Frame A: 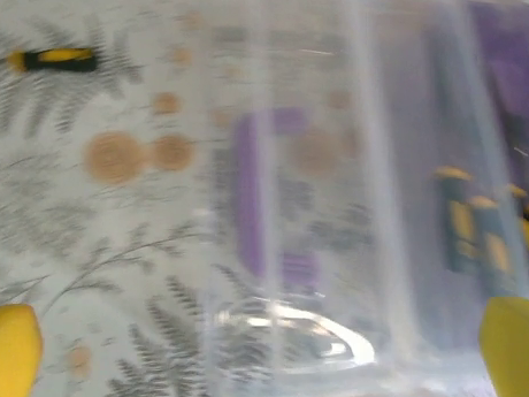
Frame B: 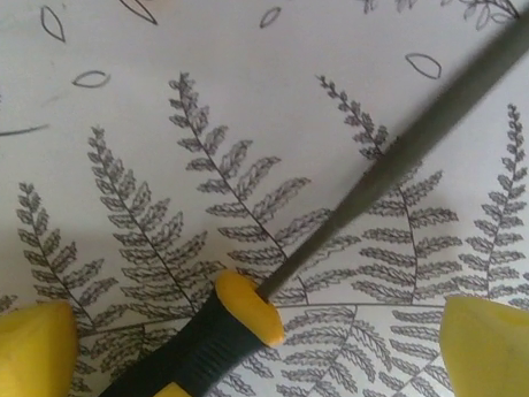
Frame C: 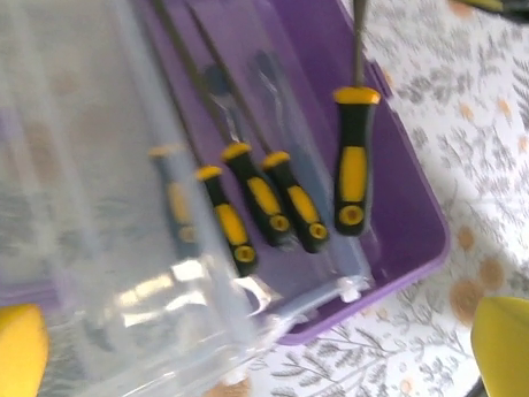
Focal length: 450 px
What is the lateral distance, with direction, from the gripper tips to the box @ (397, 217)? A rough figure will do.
Best guess: 0.11 meters to the right.
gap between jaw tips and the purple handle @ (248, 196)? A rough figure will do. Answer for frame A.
The gap is 0.23 meters.
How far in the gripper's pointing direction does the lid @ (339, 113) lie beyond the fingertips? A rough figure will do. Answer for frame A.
About 0.28 meters along the axis.
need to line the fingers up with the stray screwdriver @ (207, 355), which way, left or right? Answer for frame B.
I'm going with left.
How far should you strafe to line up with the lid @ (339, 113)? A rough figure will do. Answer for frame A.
Close to 0.07 meters to the right.
